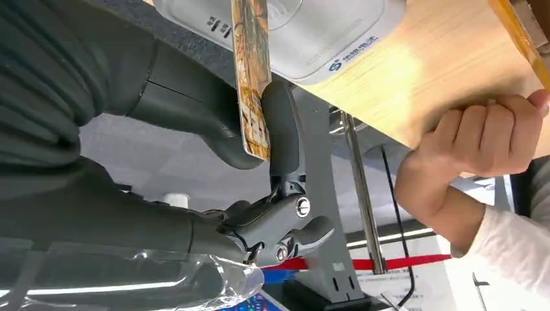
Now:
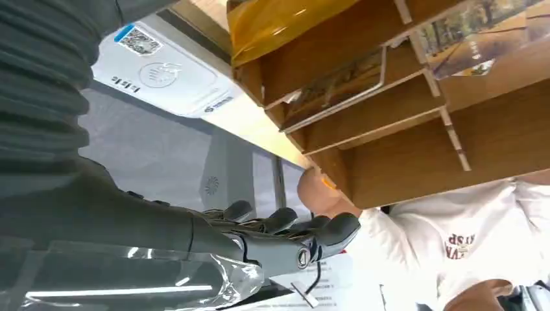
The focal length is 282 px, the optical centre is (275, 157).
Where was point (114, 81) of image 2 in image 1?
[211, 25]
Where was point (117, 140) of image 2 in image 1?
[196, 150]
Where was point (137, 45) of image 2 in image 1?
out of view
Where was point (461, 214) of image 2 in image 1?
out of view
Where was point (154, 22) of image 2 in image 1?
out of view
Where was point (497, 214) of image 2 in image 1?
out of view
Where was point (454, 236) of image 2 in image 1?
out of view
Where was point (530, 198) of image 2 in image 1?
out of view
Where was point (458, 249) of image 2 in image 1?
out of view
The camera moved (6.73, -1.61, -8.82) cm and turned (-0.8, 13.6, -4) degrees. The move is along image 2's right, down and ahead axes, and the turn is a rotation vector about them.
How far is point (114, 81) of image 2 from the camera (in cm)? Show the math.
Same point in image 1: (211, 25)
Lens distortion: small
Without the rotation = (211, 25) rotated by (0.8, -13.6, 4) degrees = (145, 2)
Disparity in y = 2 - 81 = -79 px
Pixels from centre = 2 - 157 = -155 px
Depth = (focal length * move down - pixels from centre * move ahead) / disparity = (282 * (-1.61) - (-155) * (-8.82)) / (-79) = (-454.02 - 1367.1) / (-79) = -1821.12 / (-79) = 23.1 cm
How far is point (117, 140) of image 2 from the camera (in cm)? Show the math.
Same point in image 1: (196, 150)
Lens distortion: small
Without the rotation = (196, 150) rotated by (0.8, -13.6, 4) degrees = (118, 137)
Disparity in y = 137 - 140 = -3 px, too small to triangulate
Depth by eye: about 195.3 cm
